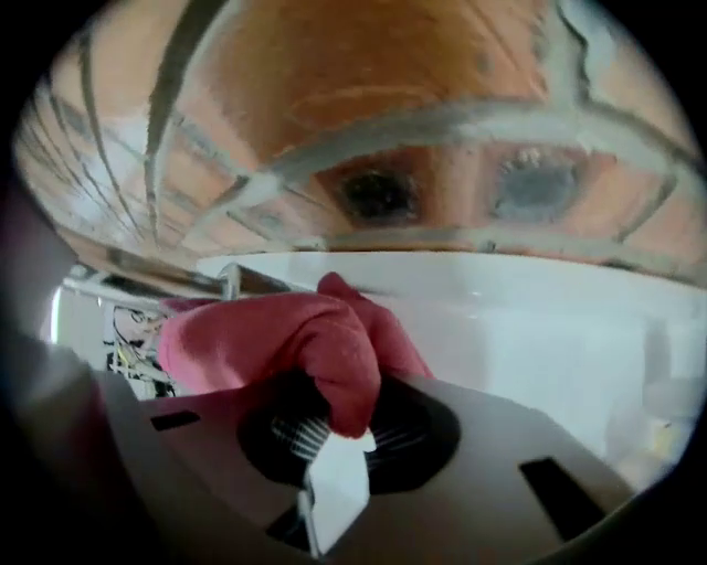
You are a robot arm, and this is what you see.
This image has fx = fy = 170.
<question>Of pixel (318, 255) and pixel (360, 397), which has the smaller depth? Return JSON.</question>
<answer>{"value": "pixel (360, 397)"}</answer>
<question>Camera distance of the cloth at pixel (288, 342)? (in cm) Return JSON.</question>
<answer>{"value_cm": 7.8}</answer>
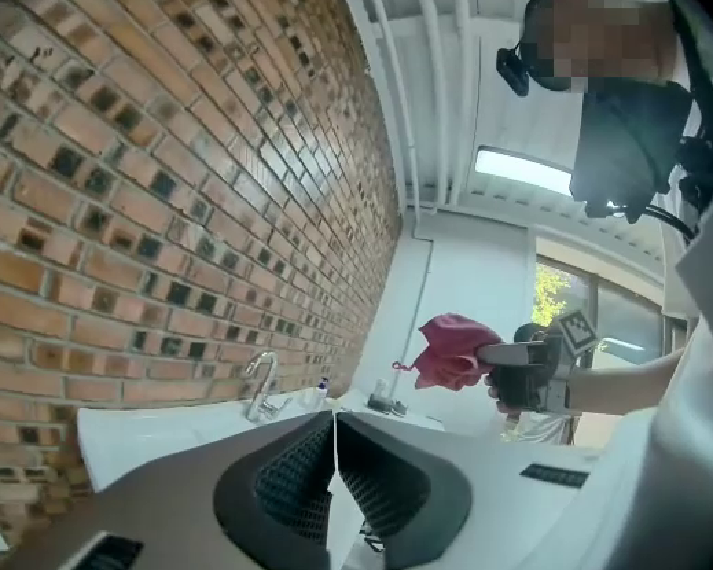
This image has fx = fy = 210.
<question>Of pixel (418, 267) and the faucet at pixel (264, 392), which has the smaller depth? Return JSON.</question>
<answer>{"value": "faucet at pixel (264, 392)"}</answer>
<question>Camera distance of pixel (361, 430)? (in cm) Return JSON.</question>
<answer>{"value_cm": 7.6}</answer>
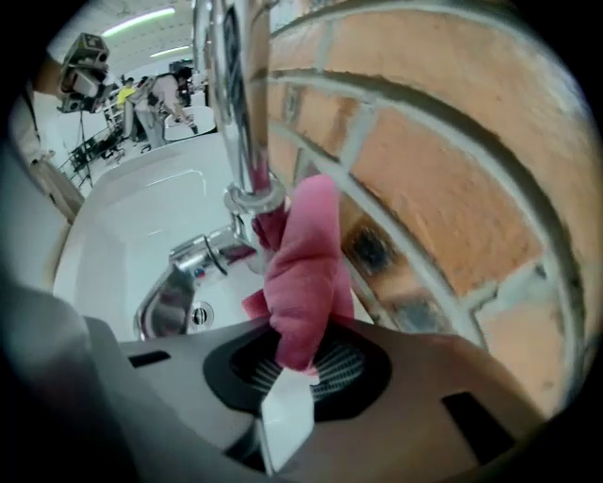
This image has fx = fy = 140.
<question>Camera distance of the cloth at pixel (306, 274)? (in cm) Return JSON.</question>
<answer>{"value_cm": 9.2}</answer>
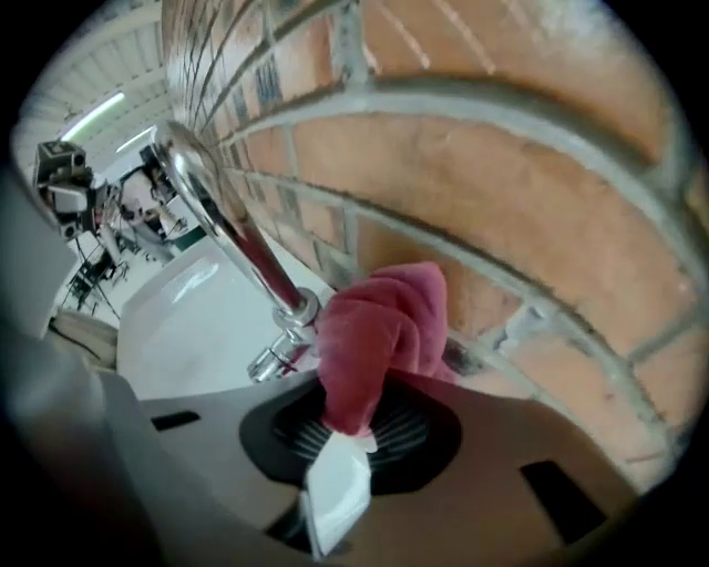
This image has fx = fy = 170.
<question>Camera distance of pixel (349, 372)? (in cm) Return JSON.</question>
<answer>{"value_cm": 7.7}</answer>
